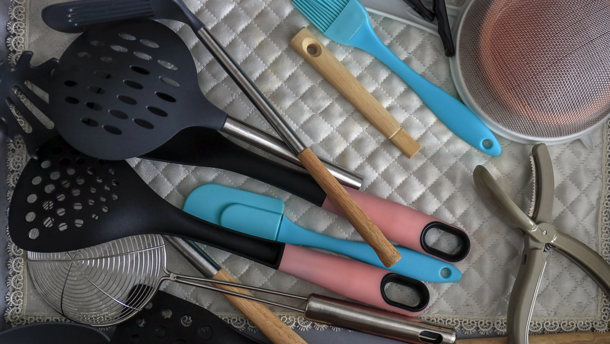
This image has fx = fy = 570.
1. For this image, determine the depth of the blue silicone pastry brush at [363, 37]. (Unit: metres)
about 0.473 metres
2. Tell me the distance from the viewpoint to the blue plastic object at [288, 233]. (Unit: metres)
about 0.466 metres
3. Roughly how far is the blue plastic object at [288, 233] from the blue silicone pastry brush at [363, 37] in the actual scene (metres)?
about 0.174 metres
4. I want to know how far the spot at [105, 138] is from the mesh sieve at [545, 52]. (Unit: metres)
about 0.348 metres
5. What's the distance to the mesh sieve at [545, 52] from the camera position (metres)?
about 0.447 metres
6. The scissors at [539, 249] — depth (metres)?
about 0.456 metres
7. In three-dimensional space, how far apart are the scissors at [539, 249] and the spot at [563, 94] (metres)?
about 0.125 metres
